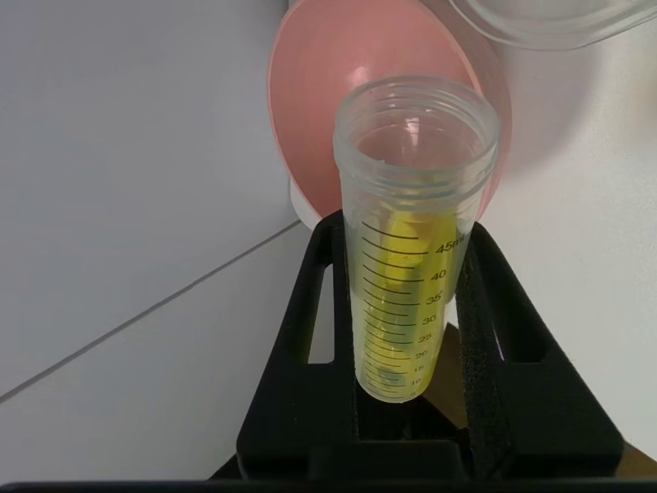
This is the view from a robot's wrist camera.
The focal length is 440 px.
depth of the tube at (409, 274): 11 cm
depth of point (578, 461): 6 cm
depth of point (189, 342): 43 cm
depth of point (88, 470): 40 cm
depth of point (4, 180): 25 cm
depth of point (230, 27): 30 cm
